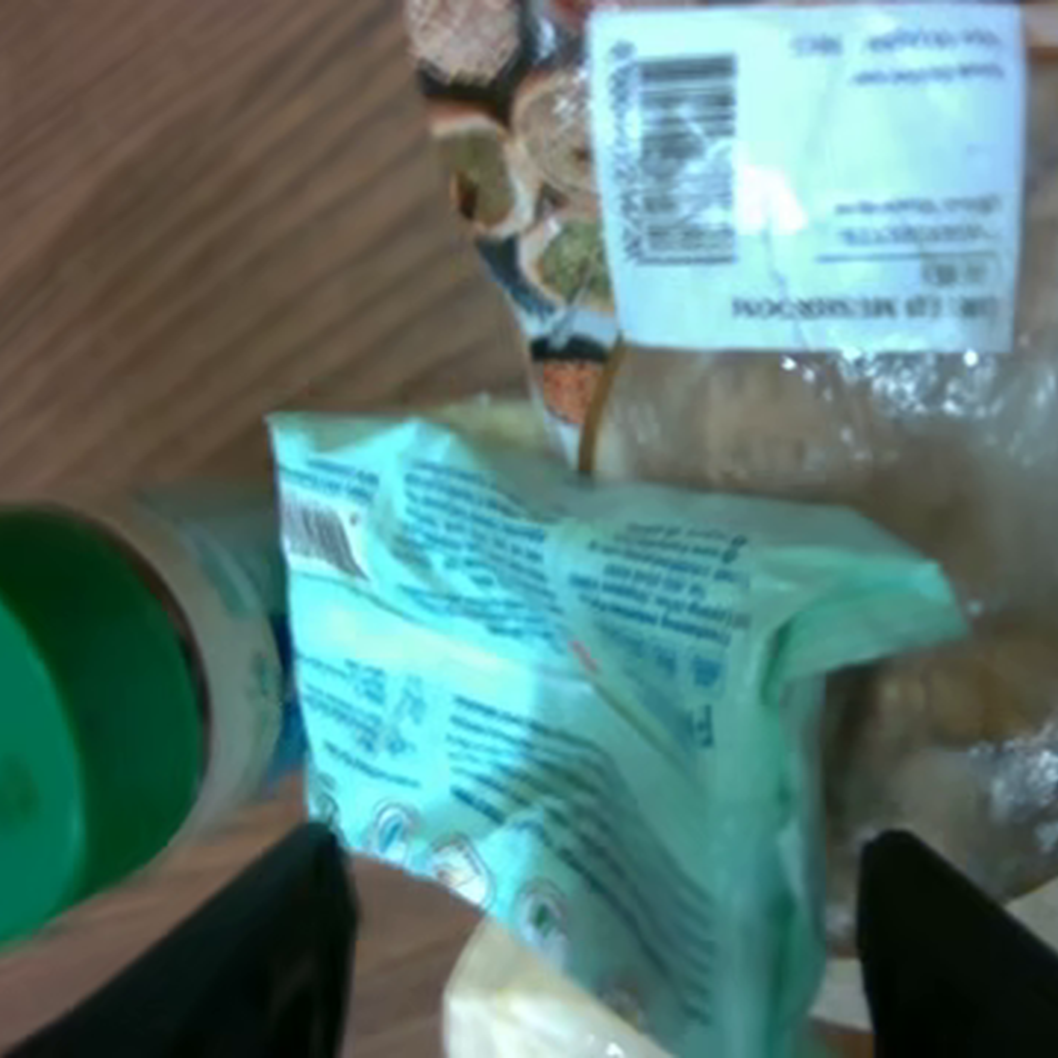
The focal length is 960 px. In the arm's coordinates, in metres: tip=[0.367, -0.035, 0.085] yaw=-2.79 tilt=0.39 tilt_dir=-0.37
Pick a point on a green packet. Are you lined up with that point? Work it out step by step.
Green packet: at (568, 636)
Where the gripper would land: (663, 813)
Gap right in the picture ≈ -0.015 m
Gap up in the picture ≈ 0.017 m
Picture right, in the arm's axes = (cos(yaw), sin(yaw)) = (cos(-2.79), sin(-2.79)) = (-0.939, -0.344)
Picture up, in the arm's axes = (-sin(yaw), cos(yaw)) = (0.344, -0.939)
Move = gap right × picture right + gap up × picture up = -0.015 × (-0.939, -0.344) + 0.017 × (0.344, -0.939) = (0.020, -0.011) m
New position = tip + move = (0.367, -0.035) + (0.020, -0.011) = (0.387, -0.046) m
Distance to move = √(0.020² + (-0.011)²) = 0.023 m
Lined up (within 0.02 m)? 0.023 ≥ 0.02, so no
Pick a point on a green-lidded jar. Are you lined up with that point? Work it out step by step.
Green-lidded jar: at (27, 703)
Where the gripper would land: (663, 813)
Gap right in the picture ≈ -0.090 m
Gap up in the picture ≈ 0.003 m
Picture right, in the arm's axes = (cos(yaw), sin(yaw)) = (cos(-2.79), sin(-2.79)) = (-0.939, -0.344)
Picture up, in the arm's axes = (-sin(yaw), cos(yaw)) = (0.344, -0.939)
Move = gap right × picture right + gap up × picture up = -0.090 × (-0.939, -0.344) + 0.003 × (0.344, -0.939) = (0.086, 0.028) m
New position = tip + move = (0.367, -0.035) + (0.086, 0.028) = (0.453, -0.007) m
Distance to move = √(0.086² + 0.028²) = 0.090 m
Lined up (within 0.02 m)? 0.090 ≥ 0.02, so no
